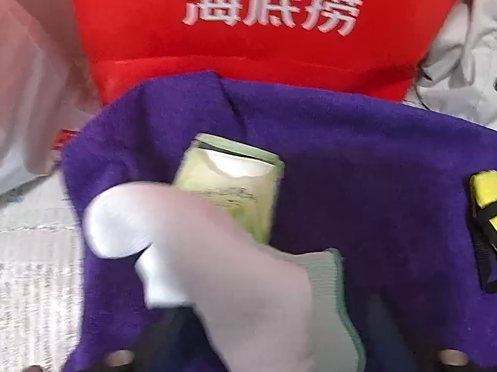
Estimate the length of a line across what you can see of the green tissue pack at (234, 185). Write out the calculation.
Physical size ~ 5.5 cm
Opposite edges: (180, 164), (276, 202)
Size in the image = sqrt((276 - 180)**2 + (202 - 164)**2) = 103 px
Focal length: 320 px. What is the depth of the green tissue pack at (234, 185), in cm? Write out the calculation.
Distance from the camera = focal length * physical size / size in the image = 320 * 5.5 / 103 = 17.1 cm
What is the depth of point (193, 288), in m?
0.09
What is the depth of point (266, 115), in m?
0.20
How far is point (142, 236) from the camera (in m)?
0.09
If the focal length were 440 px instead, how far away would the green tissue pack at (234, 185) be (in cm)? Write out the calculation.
Distance from the camera = focal length * physical size / size in the image = 440 * 5.5 / 103 = 23.5 cm
